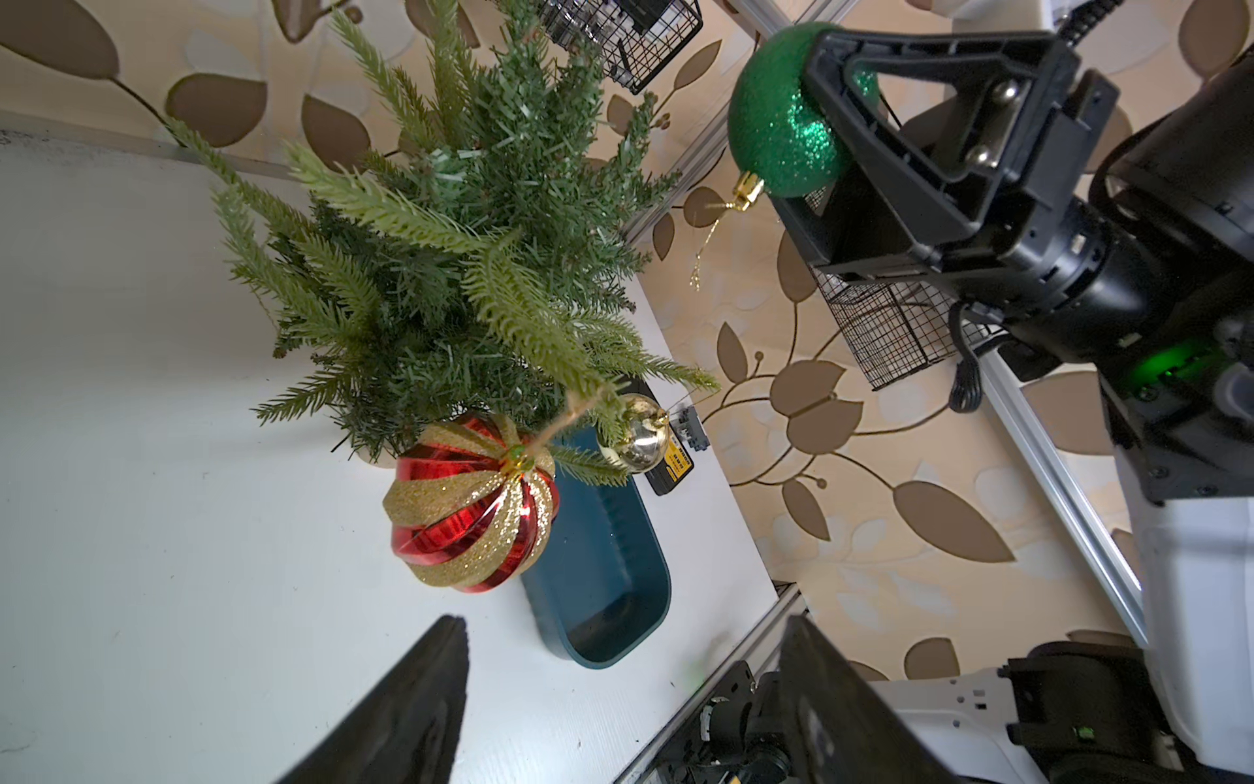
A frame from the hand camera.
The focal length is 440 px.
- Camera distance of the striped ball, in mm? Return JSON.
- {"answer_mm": 172}
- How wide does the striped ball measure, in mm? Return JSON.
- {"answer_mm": 68}
